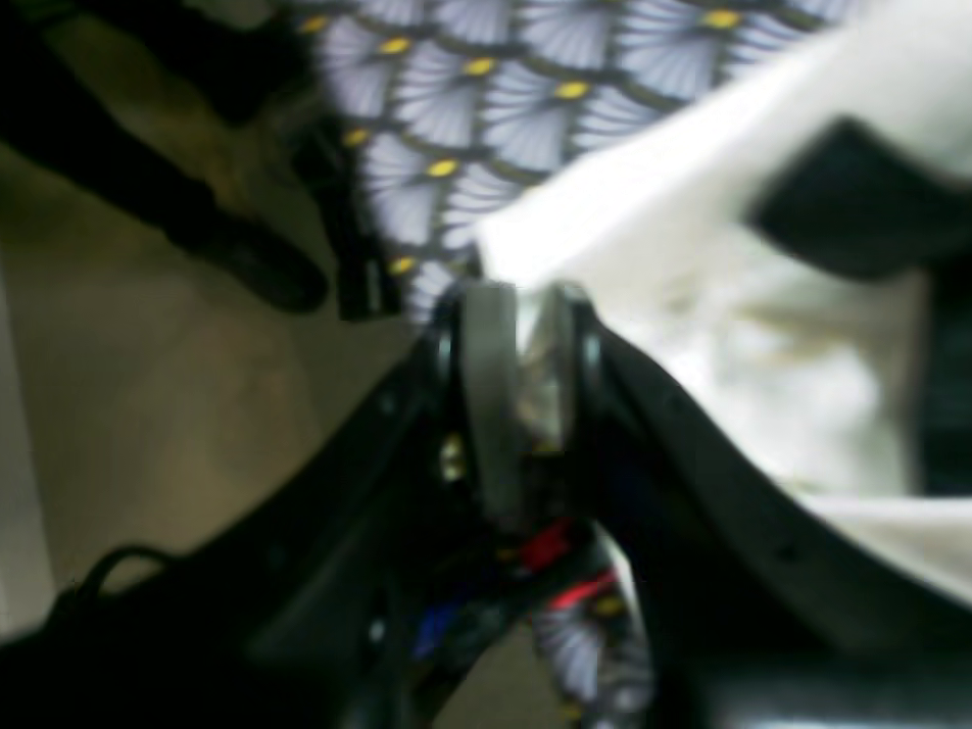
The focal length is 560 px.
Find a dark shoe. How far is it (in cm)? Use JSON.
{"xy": [243, 247], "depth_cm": 96.3}
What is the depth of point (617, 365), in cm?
9.0
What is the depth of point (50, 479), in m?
1.09
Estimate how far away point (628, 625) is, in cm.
12.6
